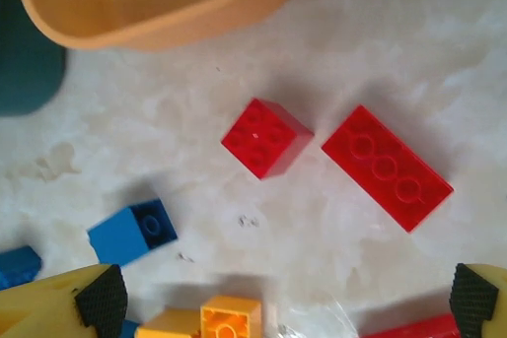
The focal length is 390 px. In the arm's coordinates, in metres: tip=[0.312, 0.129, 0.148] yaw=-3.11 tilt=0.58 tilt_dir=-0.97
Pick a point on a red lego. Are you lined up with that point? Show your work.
Red lego: pixel (371, 155)
Spot straight below the gripper: (367, 205)
Offset right in the image ≈ 0.005 m
Offset up in the image ≈ 0.029 m
Image right, in the arm's axes = (cos(yaw), sin(yaw)) = (cos(-3.11), sin(-3.11)) = (-1.000, -0.032)
Image up, in the arm's axes = (-sin(yaw), cos(yaw)) = (0.032, -1.000)
Move = offset right × image right + offset up × image up = 0.005 × (-1.000, -0.032) + 0.029 × (0.032, -1.000) = (-0.004, -0.029) m
Goal = tip + move = (0.312, 0.129) + (-0.004, -0.029) = (0.308, 0.100) m
Length of the move = √((-0.004)² + (-0.029)²) = 0.029 m
Lined up (within 0.02 m)? 0.029 ≥ 0.02, so no
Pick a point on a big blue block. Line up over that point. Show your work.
Big blue block: pixel (139, 229)
Spot straight below the gripper: (367, 205)
Offset right in the image ≈ -0.134 m
Offset up in the image ≈ -0.016 m
Image right, in the arm's axes = (cos(yaw), sin(yaw)) = (cos(-3.11), sin(-3.11)) = (-1.000, -0.032)
Image up, in the arm's axes = (-sin(yaw), cos(yaw)) = (0.032, -1.000)
Move = offset right × image right + offset up × image up = -0.134 × (-1.000, -0.032) + (-0.016) × (0.032, -1.000) = (0.133, 0.020) m
Goal = tip + move = (0.312, 0.129) + (0.133, 0.020) = (0.445, 0.149) m
Length of the move = √(0.133² + 0.020²) = 0.134 m
Lined up already (within 0.02 m)? 0.134 ≥ 0.02, so no
